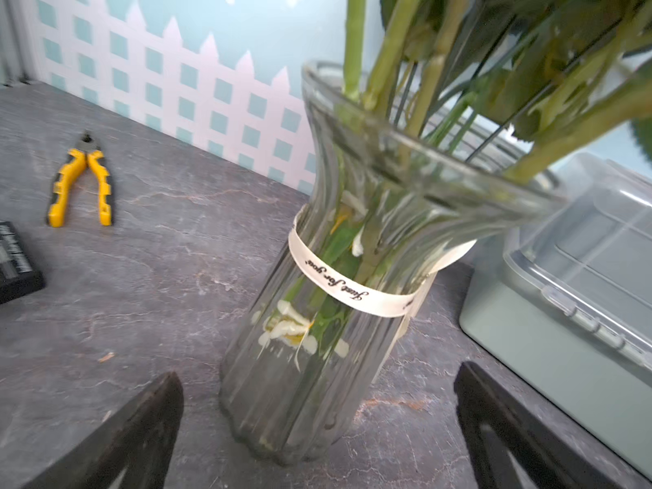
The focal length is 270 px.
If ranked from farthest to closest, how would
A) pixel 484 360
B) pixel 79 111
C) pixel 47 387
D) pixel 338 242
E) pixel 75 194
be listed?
pixel 79 111 > pixel 484 360 > pixel 75 194 > pixel 47 387 > pixel 338 242

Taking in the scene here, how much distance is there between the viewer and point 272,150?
19.31 inches

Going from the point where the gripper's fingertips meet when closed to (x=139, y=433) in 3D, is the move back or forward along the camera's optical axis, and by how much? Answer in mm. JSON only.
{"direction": "back", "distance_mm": 18}

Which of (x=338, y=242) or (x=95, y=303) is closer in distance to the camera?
(x=338, y=242)

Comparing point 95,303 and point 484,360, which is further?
point 484,360

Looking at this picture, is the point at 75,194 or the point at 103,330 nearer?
the point at 103,330

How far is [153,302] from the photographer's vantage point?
24.0 cm

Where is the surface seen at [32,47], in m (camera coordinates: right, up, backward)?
(-0.505, 0.316, -0.435)

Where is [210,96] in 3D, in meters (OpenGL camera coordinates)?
(-0.200, 0.238, -0.456)

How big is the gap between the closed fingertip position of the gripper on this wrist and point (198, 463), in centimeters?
14.1

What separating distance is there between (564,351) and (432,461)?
0.18 metres

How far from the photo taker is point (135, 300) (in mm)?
235

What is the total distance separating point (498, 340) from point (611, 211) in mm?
161

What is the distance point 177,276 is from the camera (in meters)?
0.27

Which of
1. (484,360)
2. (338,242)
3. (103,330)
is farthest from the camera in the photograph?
(484,360)

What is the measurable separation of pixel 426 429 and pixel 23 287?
0.35m

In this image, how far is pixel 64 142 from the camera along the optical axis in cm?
34.8

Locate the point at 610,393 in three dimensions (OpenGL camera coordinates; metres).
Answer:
(0.276, -0.134, -0.284)

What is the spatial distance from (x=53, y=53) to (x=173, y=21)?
0.770 ft

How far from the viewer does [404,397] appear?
0.27m

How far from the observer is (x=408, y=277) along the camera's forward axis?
12.1 centimetres

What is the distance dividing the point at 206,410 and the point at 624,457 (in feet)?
1.38

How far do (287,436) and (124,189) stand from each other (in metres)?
0.32

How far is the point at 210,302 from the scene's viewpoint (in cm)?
26.2

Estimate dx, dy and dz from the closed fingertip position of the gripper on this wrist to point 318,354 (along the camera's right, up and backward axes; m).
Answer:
(0.000, -0.005, -0.049)

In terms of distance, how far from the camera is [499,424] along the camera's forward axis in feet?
0.24

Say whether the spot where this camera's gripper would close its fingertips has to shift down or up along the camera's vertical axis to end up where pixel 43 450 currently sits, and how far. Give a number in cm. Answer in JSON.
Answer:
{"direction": "down", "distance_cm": 6.3}
